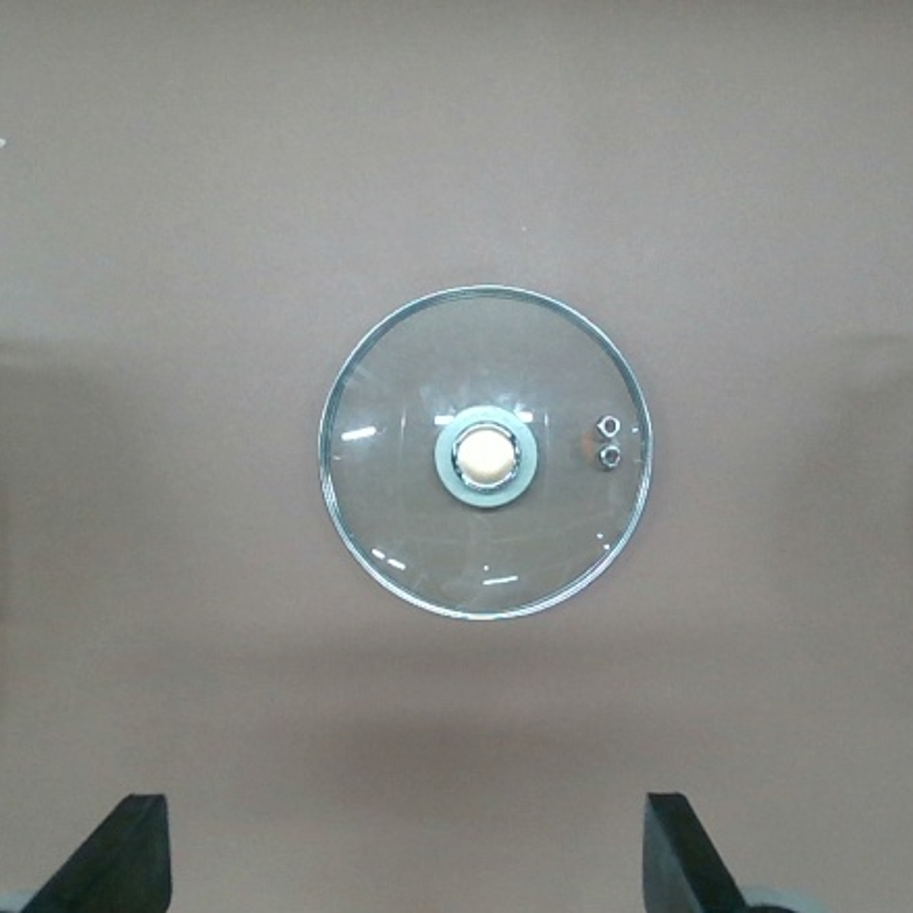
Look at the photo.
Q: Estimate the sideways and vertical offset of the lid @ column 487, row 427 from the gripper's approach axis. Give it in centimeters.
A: right by 2.8 centimeters and up by 8.3 centimeters
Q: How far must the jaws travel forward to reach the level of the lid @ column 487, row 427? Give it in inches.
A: 15.4 inches
